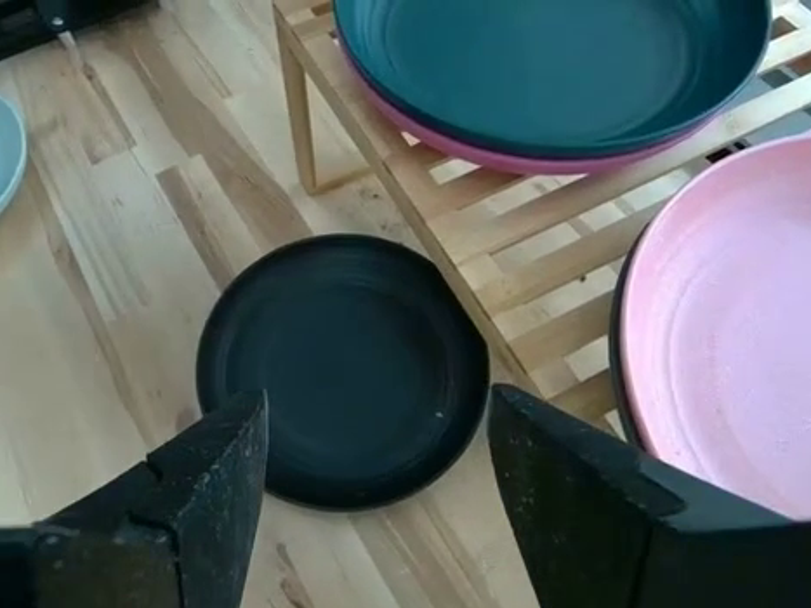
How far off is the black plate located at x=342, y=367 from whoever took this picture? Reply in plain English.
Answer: About 40.4 centimetres from the camera.
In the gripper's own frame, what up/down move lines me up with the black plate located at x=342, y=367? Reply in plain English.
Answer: Go 12.2 centimetres down.
